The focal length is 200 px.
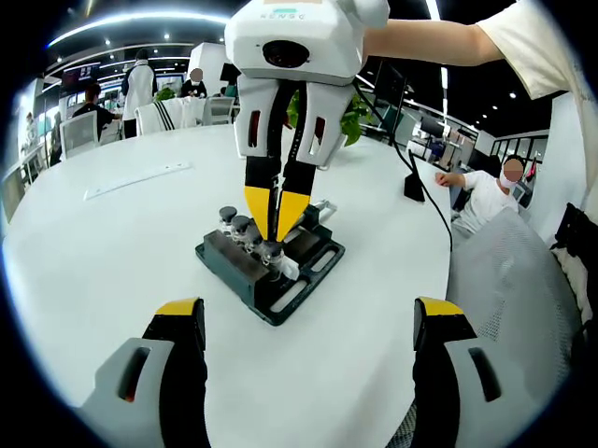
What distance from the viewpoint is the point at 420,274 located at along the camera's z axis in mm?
257

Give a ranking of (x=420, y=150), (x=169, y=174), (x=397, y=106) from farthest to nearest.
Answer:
(x=420, y=150)
(x=397, y=106)
(x=169, y=174)

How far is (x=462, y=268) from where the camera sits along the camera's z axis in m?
0.264

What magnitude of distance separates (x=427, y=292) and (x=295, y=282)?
18.6 cm

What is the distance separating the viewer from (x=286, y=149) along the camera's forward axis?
675 mm

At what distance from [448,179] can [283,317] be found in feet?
3.646

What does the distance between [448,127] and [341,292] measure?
20.125ft

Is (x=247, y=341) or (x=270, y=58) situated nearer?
(x=270, y=58)

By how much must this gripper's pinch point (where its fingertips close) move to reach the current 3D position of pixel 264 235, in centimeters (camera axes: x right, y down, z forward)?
(-3.7, -4.4, 4.3)

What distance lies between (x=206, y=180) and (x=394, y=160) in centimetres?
102.2

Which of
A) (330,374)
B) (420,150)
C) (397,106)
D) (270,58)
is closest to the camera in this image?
(270,58)

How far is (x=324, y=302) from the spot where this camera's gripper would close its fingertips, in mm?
87

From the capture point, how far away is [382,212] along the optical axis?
1.352ft

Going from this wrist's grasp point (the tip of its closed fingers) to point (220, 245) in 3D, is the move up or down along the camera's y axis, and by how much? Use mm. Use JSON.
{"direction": "up", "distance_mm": 32}

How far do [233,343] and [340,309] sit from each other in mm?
113

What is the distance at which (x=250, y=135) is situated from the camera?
133mm

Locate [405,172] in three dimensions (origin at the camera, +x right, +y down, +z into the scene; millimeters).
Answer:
(475, -221, 850)

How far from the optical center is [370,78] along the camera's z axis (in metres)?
4.029

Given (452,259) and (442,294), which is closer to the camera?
(442,294)

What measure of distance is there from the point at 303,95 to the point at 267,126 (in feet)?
0.114

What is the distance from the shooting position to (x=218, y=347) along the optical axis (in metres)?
0.129

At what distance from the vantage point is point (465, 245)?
0.981 feet

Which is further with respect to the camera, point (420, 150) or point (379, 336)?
point (420, 150)

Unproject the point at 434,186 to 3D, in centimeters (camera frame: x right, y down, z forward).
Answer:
(59.6, -15.0, 77.8)

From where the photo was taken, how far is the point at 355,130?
59.6cm

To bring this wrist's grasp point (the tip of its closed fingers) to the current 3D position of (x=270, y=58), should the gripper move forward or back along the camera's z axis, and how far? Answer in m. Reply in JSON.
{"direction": "back", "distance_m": 0.044}

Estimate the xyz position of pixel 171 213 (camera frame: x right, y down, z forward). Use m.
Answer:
(-0.215, -0.008, 0.264)
